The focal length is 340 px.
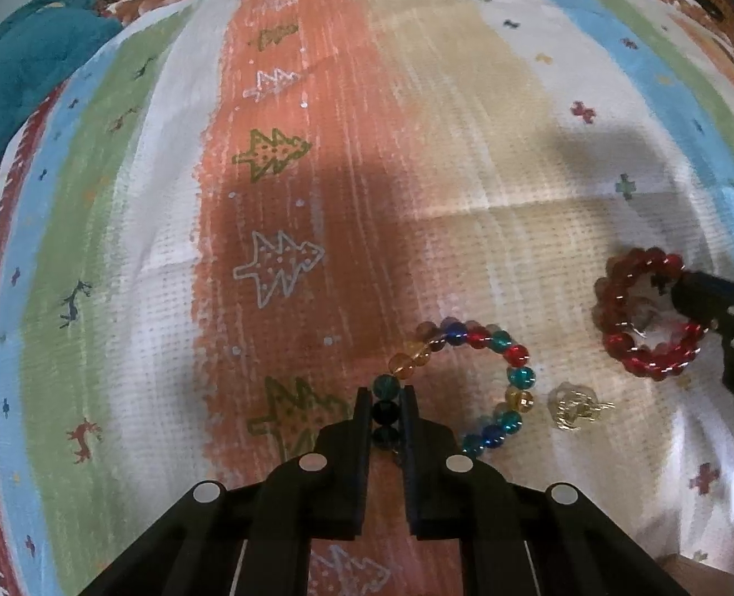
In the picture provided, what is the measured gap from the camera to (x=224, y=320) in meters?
0.138

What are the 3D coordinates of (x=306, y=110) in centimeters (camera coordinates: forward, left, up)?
(17.3, 3.5, 10.7)

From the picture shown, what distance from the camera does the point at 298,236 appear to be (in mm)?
149

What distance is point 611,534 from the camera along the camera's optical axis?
42mm

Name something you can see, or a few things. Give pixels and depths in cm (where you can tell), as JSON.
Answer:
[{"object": "striped cloth", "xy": [433, 116], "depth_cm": 16.5}, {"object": "gold ring", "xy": [576, 405]}]

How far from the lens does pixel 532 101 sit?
0.540 ft

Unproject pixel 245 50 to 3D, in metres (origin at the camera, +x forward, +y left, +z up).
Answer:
(0.201, 0.096, 0.192)

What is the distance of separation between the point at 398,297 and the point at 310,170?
0.256ft

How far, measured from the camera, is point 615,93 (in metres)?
0.165

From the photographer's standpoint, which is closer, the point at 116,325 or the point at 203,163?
the point at 116,325

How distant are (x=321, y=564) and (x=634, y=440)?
14.5cm

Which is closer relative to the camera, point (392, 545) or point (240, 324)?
point (392, 545)

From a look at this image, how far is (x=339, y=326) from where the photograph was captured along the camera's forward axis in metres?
0.135

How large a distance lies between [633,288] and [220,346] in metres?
0.193

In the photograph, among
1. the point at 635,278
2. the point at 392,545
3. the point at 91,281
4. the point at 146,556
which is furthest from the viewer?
the point at 91,281

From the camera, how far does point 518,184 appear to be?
0.490ft

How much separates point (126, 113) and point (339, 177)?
21.7 cm

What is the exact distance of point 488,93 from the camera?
168mm
